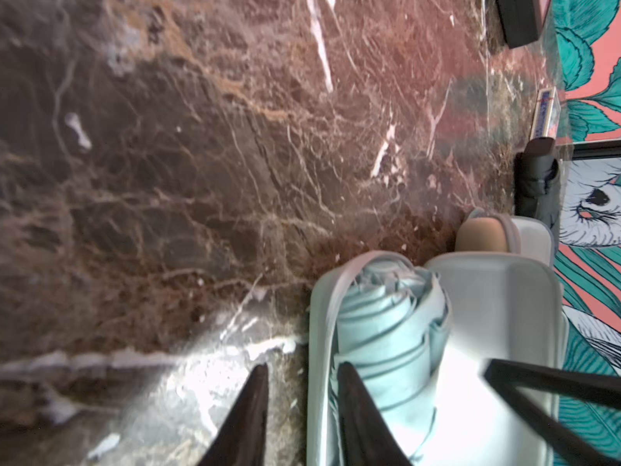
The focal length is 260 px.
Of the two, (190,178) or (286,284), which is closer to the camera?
(190,178)

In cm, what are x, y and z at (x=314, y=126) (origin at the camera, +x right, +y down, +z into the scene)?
(0.2, -5.1, 13.0)

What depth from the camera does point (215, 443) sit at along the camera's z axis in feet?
0.204

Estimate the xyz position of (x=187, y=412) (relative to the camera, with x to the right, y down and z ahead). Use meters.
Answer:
(-0.049, 0.066, 0.103)

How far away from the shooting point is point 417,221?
207 millimetres

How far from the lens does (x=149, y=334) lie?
0.298 feet

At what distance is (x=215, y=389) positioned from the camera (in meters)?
0.110

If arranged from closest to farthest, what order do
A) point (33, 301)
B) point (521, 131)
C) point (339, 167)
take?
1. point (33, 301)
2. point (339, 167)
3. point (521, 131)

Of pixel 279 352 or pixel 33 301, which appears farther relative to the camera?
pixel 279 352

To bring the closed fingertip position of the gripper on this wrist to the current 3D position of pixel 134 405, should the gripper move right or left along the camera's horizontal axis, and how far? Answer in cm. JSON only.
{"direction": "left", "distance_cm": 5.7}

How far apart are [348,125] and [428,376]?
4.81 inches

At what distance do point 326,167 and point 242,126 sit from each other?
0.050 metres

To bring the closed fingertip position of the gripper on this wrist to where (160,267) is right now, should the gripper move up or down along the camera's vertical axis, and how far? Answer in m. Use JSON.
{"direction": "up", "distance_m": 0.037}

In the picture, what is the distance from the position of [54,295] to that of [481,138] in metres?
0.339

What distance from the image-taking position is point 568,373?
0.441 feet

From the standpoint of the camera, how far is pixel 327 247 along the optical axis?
14.5 centimetres

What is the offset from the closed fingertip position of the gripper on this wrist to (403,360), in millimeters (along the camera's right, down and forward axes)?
(43, 2, 17)

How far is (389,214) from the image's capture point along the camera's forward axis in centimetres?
18.1

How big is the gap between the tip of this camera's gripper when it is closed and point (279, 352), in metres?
0.037

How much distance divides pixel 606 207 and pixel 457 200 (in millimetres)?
705

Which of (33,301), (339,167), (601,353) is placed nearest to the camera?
(33,301)

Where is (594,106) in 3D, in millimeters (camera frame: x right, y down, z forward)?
(627, -262, 597)

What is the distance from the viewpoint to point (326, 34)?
129mm

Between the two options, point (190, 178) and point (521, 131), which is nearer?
point (190, 178)

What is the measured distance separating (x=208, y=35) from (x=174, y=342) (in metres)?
0.108

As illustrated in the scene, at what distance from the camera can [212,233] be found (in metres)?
0.102

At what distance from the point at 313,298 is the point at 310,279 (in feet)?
0.036
